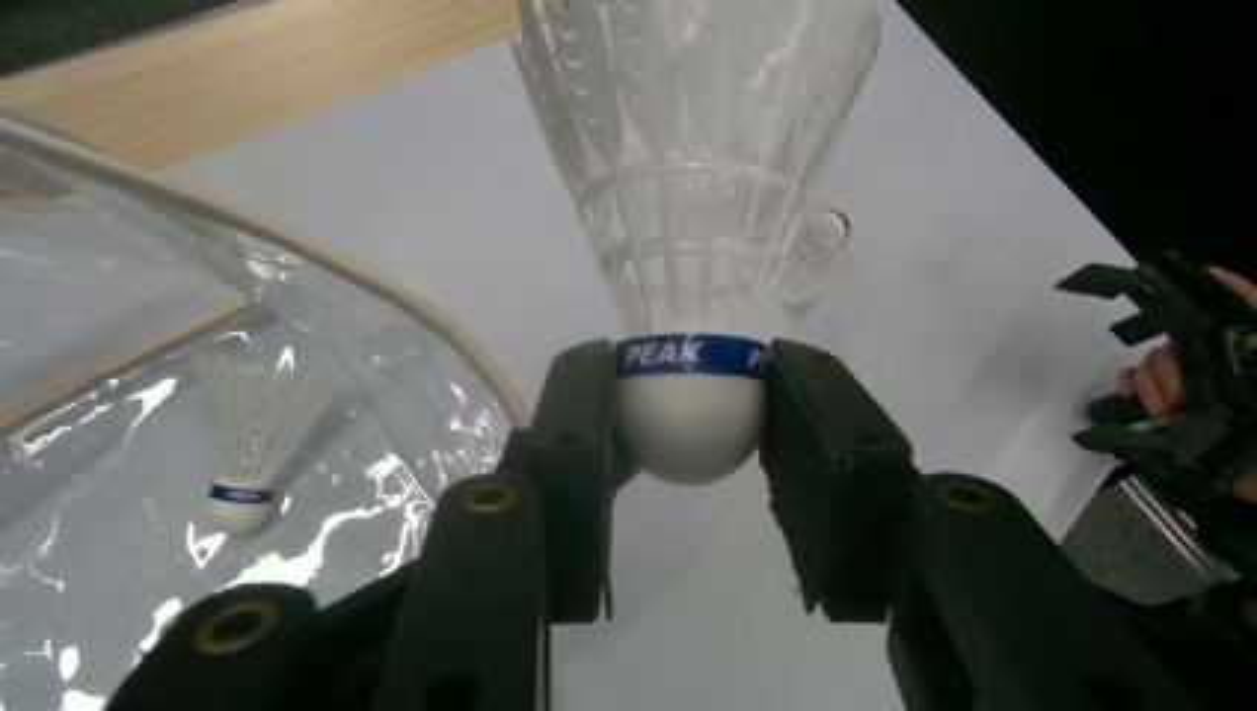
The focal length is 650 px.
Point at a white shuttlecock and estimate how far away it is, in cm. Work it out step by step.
Pixel: (265, 404)
Edges: (268, 371), (268, 513)
Span in pixels = 513 - 371 = 142 px
Real span ≈ 6.6 cm
Distance = focal length × real span / span in pixels = 650 × 6.6 / 142 = 30.2 cm
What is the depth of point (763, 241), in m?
0.096
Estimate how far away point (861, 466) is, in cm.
7.3
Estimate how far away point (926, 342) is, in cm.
45.0
